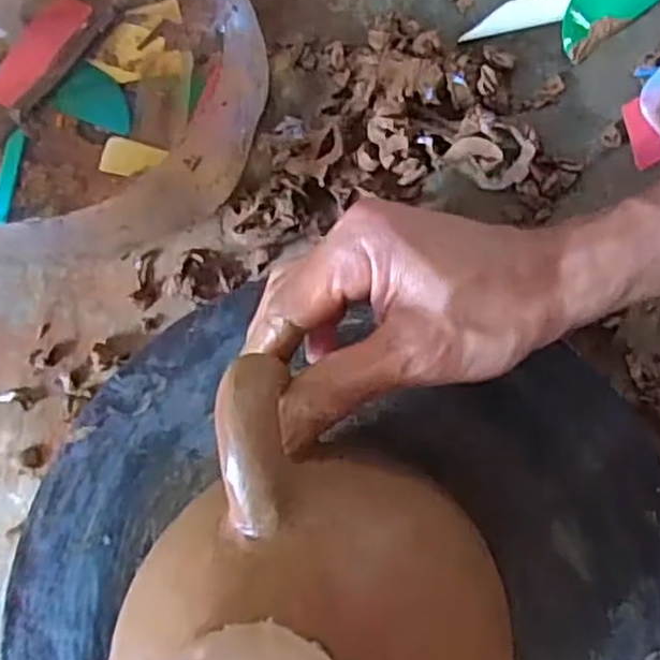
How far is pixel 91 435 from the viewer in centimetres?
44.3

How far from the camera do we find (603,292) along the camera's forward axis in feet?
0.981

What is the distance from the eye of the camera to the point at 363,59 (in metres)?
0.535

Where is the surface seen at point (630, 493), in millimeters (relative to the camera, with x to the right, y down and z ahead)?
(156, 80, 396)

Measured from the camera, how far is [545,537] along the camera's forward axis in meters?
0.397

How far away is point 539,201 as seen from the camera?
1.656 feet

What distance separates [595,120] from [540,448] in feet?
0.825

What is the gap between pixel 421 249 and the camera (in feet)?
0.951

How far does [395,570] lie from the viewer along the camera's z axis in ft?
0.873

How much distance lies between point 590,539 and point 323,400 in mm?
184

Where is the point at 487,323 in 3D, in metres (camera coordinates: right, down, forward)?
(0.062, -0.004, 0.290)

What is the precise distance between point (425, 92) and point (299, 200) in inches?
4.55

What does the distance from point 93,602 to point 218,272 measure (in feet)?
0.698

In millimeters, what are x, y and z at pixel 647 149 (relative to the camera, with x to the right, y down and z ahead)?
(225, -128, 502)

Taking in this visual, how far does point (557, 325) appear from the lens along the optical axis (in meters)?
0.300

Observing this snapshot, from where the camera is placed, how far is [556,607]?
0.393 m

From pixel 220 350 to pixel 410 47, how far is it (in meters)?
0.267

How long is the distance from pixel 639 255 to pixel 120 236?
0.970 ft
